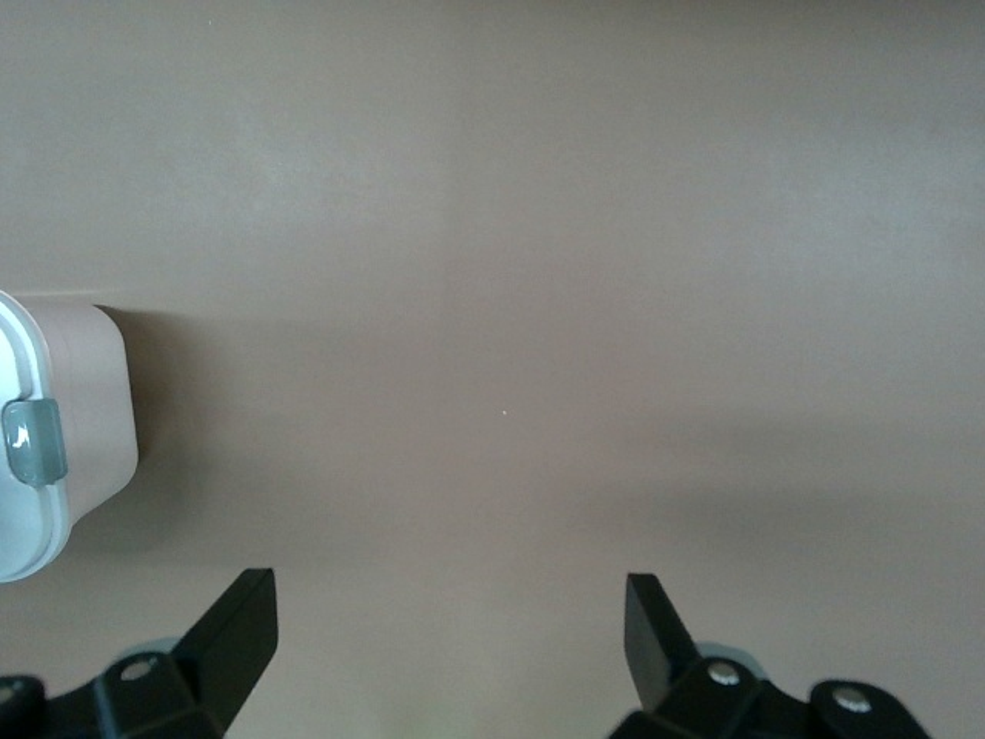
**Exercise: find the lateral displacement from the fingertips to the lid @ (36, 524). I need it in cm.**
left: 33.7

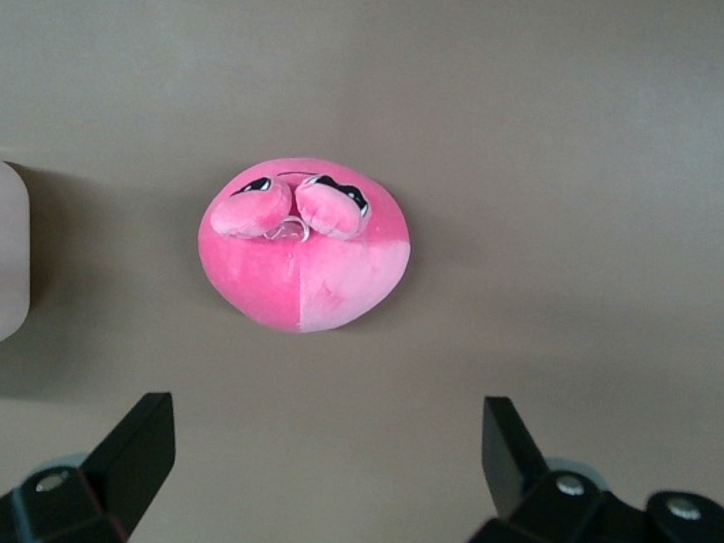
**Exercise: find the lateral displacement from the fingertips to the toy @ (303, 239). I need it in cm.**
left: 3.8

